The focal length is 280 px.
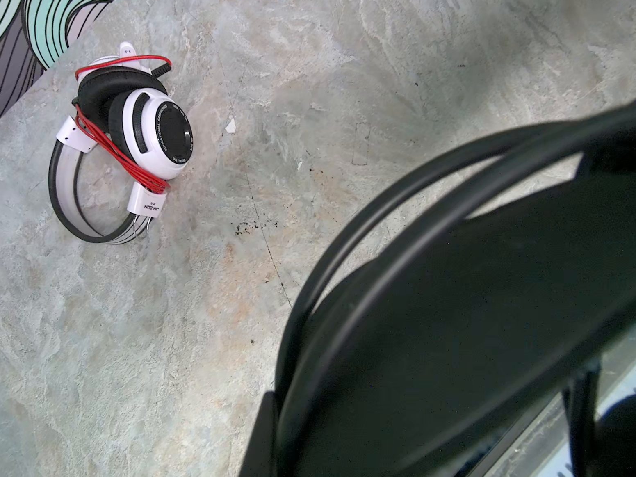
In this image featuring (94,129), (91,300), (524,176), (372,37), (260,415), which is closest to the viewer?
(524,176)

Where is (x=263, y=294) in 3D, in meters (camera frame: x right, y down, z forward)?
(-0.070, 0.066, 0.337)

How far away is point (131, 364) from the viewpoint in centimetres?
32.0

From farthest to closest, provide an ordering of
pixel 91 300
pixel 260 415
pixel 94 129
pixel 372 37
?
pixel 372 37 → pixel 91 300 → pixel 94 129 → pixel 260 415

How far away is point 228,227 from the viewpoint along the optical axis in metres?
0.353

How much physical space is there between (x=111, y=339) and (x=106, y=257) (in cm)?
10.3

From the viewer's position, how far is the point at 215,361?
322 mm

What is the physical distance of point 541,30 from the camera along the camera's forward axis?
1.307 feet

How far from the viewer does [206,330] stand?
32.9 centimetres

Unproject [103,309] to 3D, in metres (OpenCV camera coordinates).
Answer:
(-0.290, 0.089, 0.333)

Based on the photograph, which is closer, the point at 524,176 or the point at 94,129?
the point at 524,176

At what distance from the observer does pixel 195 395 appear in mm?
315

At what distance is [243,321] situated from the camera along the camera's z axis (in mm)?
331

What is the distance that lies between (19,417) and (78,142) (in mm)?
351

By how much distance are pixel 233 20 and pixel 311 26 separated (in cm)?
11.9

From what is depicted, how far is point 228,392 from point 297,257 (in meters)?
0.174

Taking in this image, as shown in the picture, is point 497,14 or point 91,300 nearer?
point 91,300

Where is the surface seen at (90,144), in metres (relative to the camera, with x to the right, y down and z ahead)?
(-0.321, -0.123, 0.352)

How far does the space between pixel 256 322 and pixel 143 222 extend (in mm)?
187

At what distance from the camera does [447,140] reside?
14.66 inches

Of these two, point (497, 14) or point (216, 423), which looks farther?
point (497, 14)

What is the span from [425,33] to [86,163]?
20.00 inches

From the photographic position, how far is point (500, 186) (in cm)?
5.8
